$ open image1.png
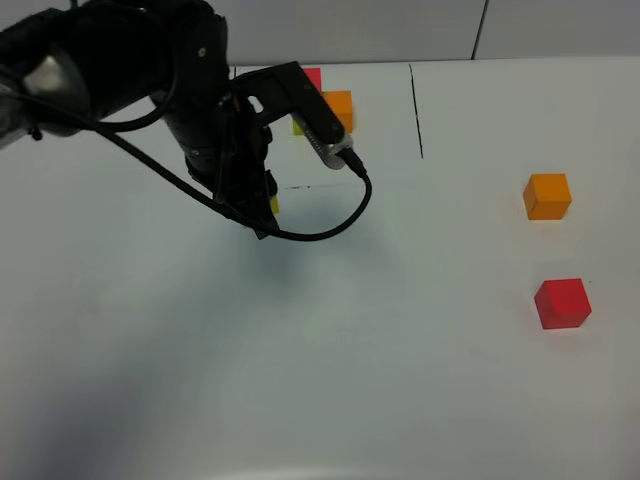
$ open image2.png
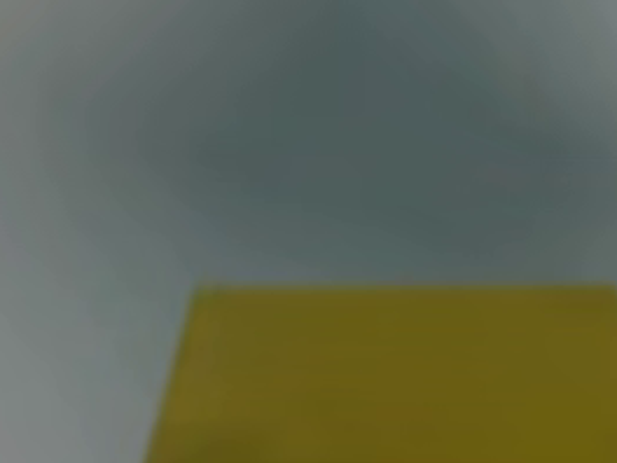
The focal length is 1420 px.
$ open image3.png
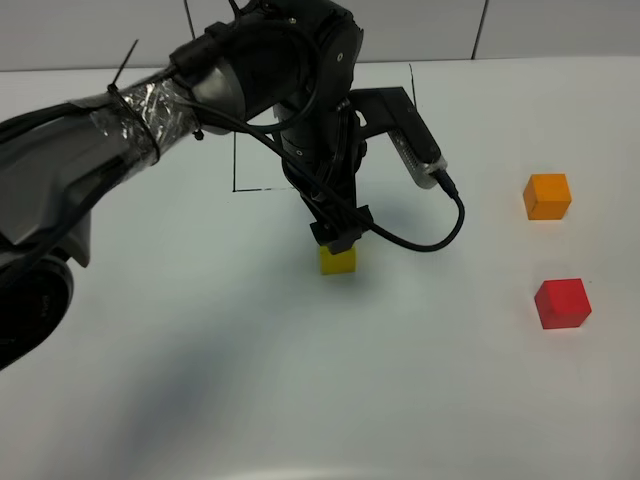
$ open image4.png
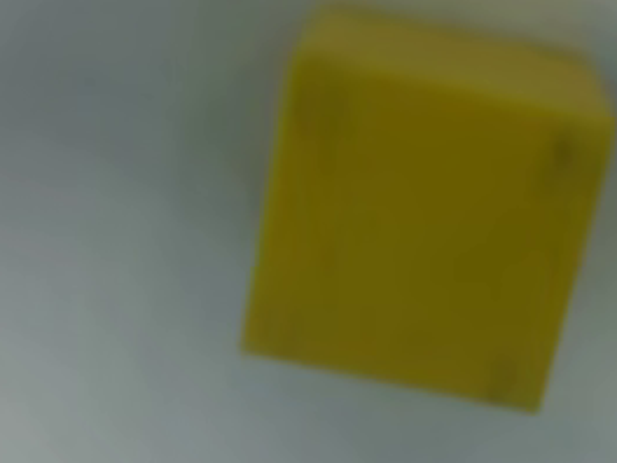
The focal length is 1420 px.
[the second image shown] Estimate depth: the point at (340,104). Depth: 26.6 centimetres.
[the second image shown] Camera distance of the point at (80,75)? 27.4 centimetres.
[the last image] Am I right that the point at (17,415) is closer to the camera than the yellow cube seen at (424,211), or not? No.
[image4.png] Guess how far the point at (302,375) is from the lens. The camera is 24.8 centimetres from the point at (302,375).
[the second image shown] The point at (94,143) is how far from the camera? The camera is 27.7 centimetres from the point at (94,143).
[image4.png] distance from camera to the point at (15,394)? Maybe 25.8 centimetres.
